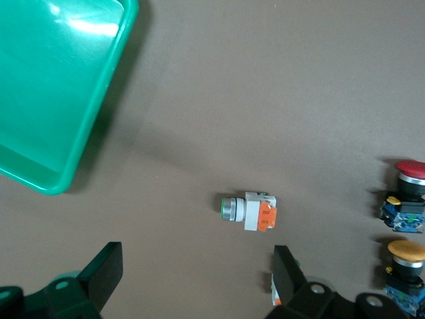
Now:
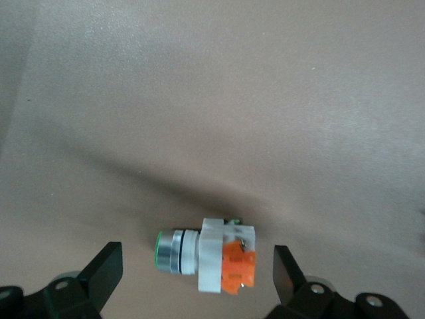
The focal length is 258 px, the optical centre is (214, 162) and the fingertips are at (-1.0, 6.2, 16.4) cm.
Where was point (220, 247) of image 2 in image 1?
[258, 205]
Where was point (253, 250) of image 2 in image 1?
[275, 207]
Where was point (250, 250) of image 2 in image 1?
[273, 207]
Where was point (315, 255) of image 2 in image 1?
[307, 214]
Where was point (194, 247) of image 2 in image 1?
[243, 207]
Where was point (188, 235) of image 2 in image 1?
[239, 201]
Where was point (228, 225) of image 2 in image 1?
[260, 195]
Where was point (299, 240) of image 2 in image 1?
[298, 205]
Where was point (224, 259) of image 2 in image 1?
[260, 212]
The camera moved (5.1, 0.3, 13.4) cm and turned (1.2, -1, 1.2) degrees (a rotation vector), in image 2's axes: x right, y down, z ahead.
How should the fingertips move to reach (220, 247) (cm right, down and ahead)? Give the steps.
Same point in image 1: (258, 205)
Lens distortion: small
Without the rotation = (258, 205) rotated by (-1.2, 1, -1.2) degrees = (264, 210)
Shift in x = 264 − 220 = 44 px
Pixels from centre = 264 − 214 = 50 px
Depth = (focal length × move right − pixels from centre × move ahead) / shift = (258 × 5.1 − 50 × 13.4) / 44 = (1315.8 − 670) / 44 = 645.8 / 44 = 14.7 cm
Right of the camera = (x − centre x) × depth / focal length = (220 − 214) × 14.7 / 258 = 0.3 cm
Down from the camera = (y − centre y) × depth / focal length = (247 − 162) × 14.7 / 258 = 4.8 cm
From the fingertips = (right, down, depth) − fingertips = (0.3, 4.8, 14.7) − (-1.0, 6.2, 16.4) = (1.3, -1.4, -1.7) cm
Is that point where the fingertips would close? maybe
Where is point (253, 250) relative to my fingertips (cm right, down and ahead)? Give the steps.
Same point in image 1: (275, 207)
Lens distortion: small
Without the rotation = (275, 207) rotated by (-1.2, 1, -1.2) degrees = (281, 211)
Shift in y = 211 − 250 = -39 px
Pixels from centre = 211 − 162 = 49 px
Depth = (focal length × move down − pixels from centre × move ahead) / shift = (258 × 0.3 − 49 × 13.4) / (-39) = (77.4 − 656.6) / (-39) = -579.2 / (-39) = 14.9 cm
Right of the camera = (x − centre x) × depth / focal length = (253 − 214) × 14.9 / 258 = 2.3 cm
Down from the camera = (y − centre y) × depth / focal length = (250 − 162) × 14.9 / 258 = 5.1 cm
From the fingertips = (right, down, depth) − fingertips = (2.3, 5.1, 14.9) − (-1.0, 6.2, 16.4) = (3.3, -1.1, -1.5) cm
Is that point where the fingertips would close? maybe
